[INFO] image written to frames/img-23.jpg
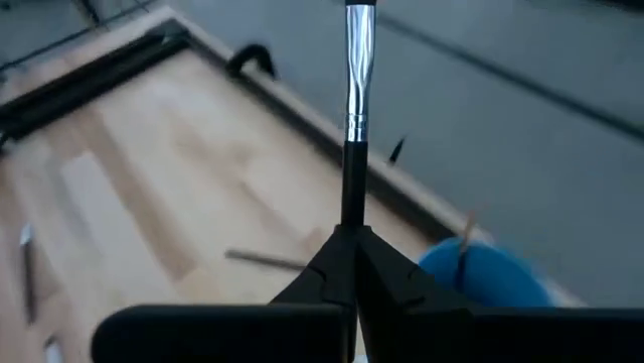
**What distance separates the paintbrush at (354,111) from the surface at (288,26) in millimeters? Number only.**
2239

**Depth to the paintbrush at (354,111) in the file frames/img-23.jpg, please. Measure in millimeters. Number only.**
106

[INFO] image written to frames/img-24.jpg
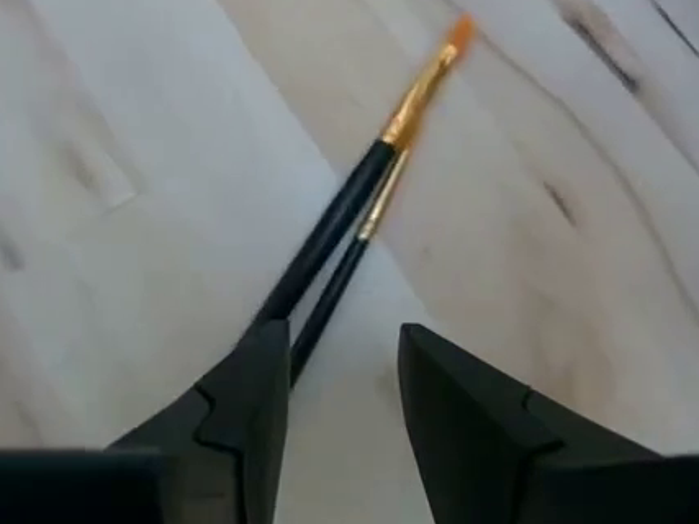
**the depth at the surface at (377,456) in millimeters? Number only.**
129

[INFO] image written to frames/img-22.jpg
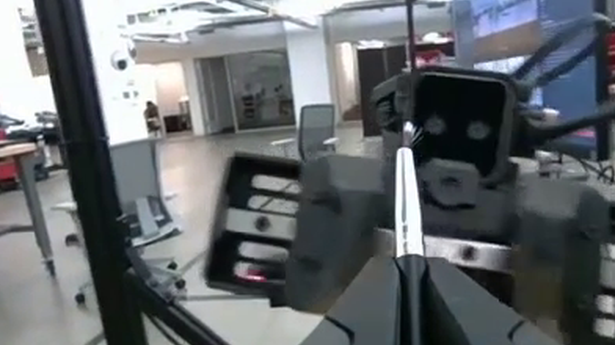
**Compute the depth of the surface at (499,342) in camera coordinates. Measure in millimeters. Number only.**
64

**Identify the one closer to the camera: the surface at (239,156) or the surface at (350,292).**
surface at (350,292)

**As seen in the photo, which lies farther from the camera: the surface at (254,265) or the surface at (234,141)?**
surface at (234,141)

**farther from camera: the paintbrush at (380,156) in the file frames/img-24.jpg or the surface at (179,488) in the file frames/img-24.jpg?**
paintbrush at (380,156) in the file frames/img-24.jpg

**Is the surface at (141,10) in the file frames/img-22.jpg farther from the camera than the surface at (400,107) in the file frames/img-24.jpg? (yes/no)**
Yes.

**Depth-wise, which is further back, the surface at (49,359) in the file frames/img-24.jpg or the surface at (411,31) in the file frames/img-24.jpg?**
surface at (411,31) in the file frames/img-24.jpg

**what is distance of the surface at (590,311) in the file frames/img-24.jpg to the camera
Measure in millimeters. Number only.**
139

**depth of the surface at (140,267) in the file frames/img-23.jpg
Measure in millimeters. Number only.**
357

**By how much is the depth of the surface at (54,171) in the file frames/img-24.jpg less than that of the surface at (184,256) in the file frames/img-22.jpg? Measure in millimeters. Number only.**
3497

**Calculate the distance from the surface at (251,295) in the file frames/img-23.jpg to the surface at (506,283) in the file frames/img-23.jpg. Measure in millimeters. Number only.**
230

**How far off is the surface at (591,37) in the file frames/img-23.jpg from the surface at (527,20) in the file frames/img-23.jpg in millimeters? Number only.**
347

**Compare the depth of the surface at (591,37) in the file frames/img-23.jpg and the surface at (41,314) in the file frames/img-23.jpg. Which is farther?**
surface at (591,37) in the file frames/img-23.jpg

